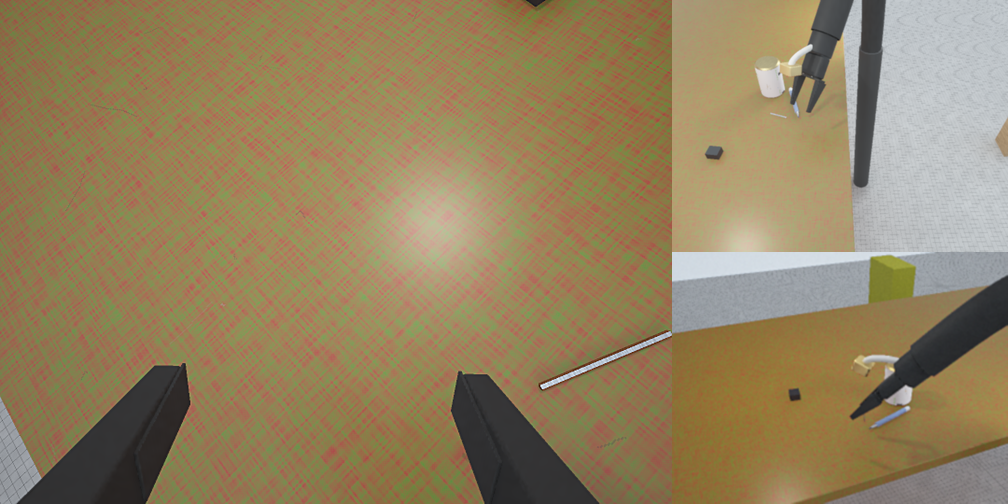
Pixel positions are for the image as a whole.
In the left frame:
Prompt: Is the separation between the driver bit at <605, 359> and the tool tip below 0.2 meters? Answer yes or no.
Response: Yes

